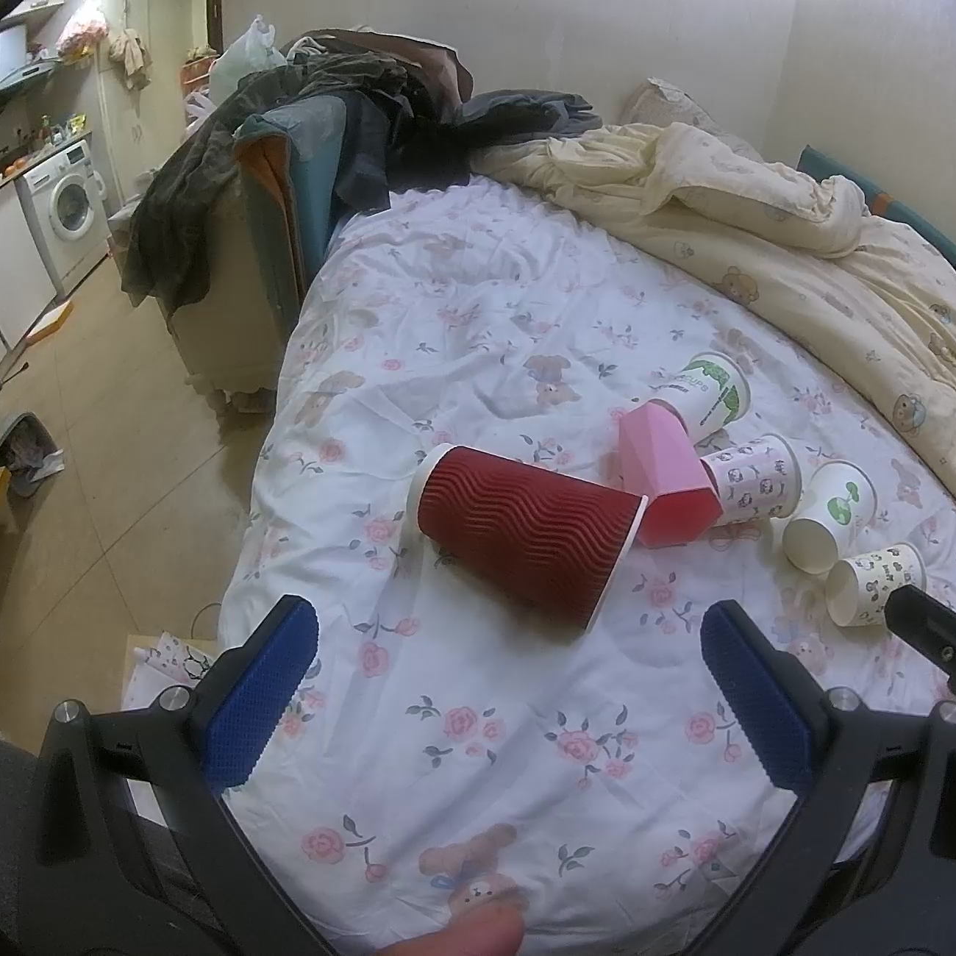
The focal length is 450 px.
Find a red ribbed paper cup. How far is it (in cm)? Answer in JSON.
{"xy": [548, 535], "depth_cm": 23.2}
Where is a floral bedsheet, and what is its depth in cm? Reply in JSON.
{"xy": [454, 758], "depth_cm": 20.0}
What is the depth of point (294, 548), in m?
0.248
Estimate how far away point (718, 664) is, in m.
0.094
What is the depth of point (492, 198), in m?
0.694
